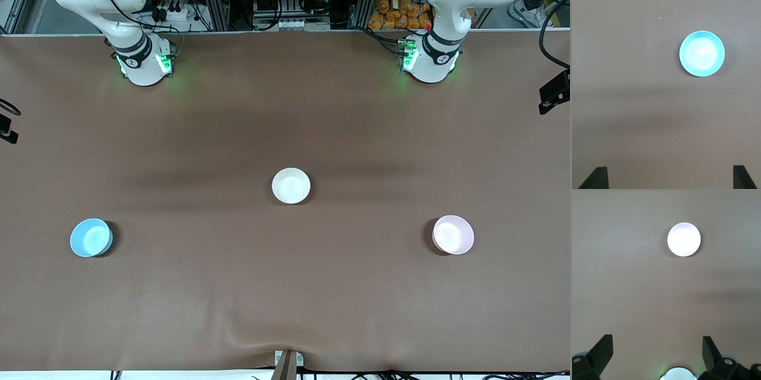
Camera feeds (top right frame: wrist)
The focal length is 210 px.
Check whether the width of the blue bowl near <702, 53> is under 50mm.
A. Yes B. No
B.
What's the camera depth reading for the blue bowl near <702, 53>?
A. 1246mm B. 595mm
B.
